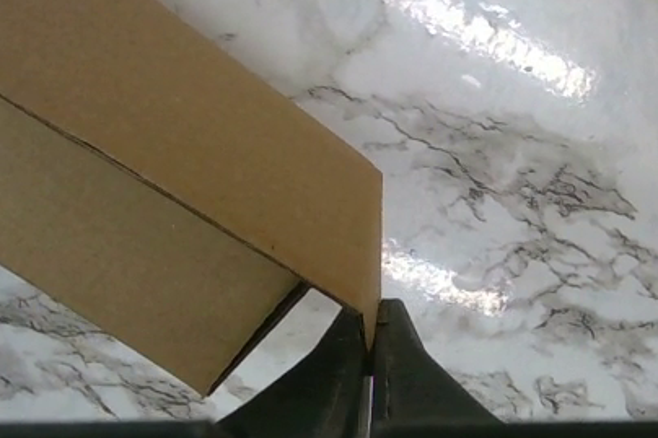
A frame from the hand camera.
### Which direction, left or right, aligns the end effector with the cardboard at (62, 122)?
Left

### For this image, determine the depth of the cardboard at (62, 122). Measure in centimeters.
10.0 cm

